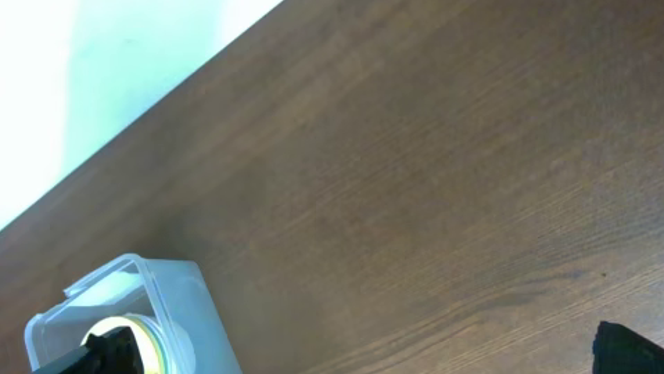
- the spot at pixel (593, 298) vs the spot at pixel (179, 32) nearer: spot at pixel (593, 298)
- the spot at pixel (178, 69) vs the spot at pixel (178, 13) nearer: spot at pixel (178, 13)
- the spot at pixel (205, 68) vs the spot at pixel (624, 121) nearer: spot at pixel (624, 121)
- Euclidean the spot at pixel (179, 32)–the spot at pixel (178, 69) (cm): 6
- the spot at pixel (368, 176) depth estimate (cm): 47
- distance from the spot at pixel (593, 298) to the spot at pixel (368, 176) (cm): 24
